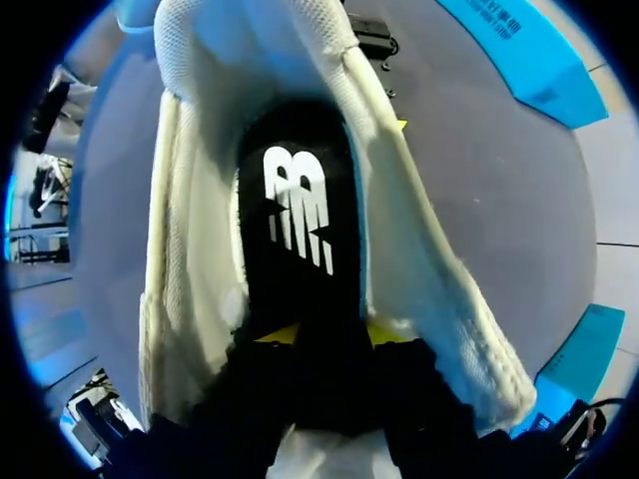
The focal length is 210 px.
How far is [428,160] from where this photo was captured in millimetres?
134

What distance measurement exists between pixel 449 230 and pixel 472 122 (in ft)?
0.36

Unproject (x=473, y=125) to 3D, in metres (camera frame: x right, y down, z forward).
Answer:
(0.128, -0.110, 0.137)

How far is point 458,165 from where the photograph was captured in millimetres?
136

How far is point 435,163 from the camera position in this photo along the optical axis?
135 mm

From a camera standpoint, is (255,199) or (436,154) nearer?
(255,199)

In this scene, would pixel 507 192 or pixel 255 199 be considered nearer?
pixel 255 199

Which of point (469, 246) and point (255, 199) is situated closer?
point (255, 199)

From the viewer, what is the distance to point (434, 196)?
135 millimetres

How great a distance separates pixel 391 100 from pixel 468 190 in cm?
9.3

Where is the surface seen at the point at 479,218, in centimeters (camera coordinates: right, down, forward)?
(11.8, -2.2, 13.9)

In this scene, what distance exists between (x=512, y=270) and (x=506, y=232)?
3.9 centimetres

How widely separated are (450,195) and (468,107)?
102mm

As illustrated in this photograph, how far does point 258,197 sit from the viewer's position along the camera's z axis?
91 millimetres

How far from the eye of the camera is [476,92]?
0.14m

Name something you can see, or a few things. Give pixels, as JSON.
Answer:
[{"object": "black insole", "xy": [301, 221]}]

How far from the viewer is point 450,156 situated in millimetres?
135

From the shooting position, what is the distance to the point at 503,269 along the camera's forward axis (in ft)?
0.47
